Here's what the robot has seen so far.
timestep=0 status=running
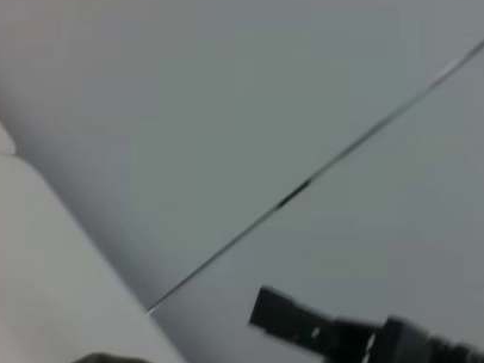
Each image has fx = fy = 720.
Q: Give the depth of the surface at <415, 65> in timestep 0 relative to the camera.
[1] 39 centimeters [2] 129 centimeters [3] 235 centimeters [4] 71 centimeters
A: 4
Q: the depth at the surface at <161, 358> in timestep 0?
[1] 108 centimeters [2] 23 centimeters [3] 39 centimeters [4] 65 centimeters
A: 4
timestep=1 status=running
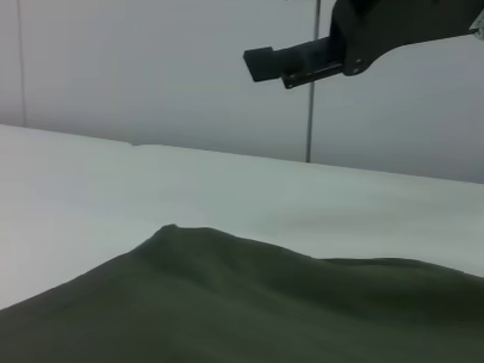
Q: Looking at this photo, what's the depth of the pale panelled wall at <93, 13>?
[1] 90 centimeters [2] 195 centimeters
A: 1
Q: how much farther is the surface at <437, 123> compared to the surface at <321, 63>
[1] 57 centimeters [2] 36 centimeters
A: 2
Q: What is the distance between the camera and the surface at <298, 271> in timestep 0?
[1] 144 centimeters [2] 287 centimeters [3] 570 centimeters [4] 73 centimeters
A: 4
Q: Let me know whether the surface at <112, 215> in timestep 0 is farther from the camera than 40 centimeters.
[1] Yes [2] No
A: 1
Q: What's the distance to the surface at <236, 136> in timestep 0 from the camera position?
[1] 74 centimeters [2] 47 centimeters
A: 1
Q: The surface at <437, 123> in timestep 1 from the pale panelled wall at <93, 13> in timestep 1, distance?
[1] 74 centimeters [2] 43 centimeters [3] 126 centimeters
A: 2
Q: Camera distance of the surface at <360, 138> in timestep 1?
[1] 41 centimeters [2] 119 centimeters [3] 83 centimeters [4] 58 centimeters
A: 3
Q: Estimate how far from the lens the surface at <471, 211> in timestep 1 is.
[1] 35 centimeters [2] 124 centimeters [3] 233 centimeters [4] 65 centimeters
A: 4
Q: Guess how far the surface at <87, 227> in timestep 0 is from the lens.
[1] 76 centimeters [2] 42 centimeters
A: 1
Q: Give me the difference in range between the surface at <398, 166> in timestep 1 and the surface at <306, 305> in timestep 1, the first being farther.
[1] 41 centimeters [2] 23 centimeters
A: 1
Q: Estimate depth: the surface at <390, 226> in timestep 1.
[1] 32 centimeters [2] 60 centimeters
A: 2
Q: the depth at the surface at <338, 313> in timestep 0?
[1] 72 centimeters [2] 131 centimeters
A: 1
